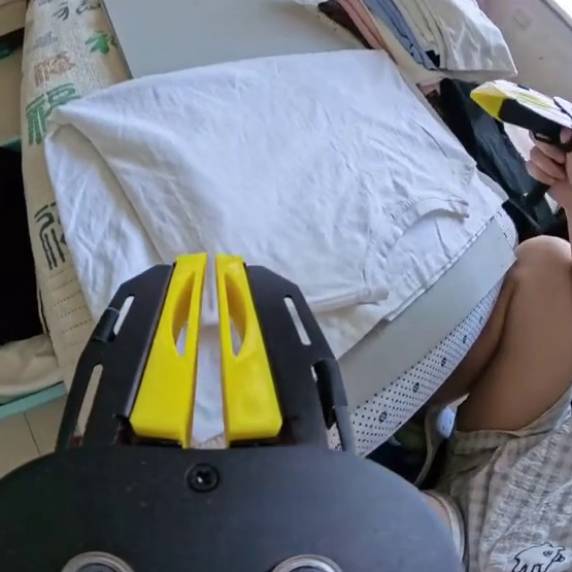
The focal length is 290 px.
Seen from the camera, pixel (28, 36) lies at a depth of 13.0 in.
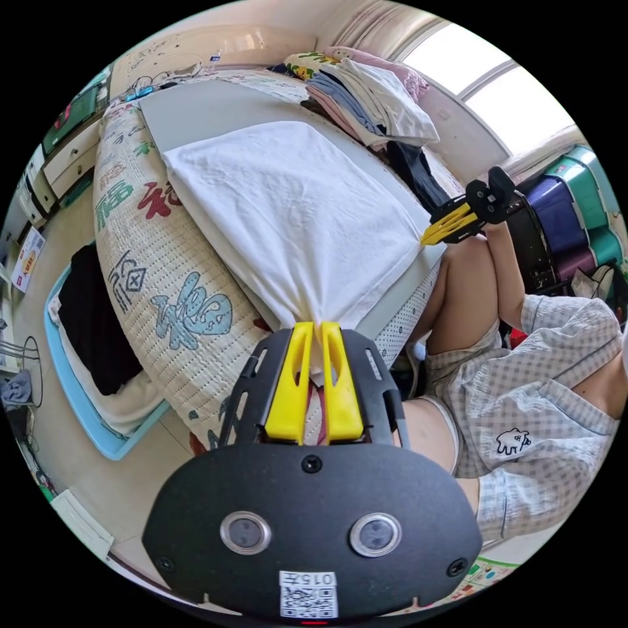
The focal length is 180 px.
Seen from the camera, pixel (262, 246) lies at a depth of 8.5 in.
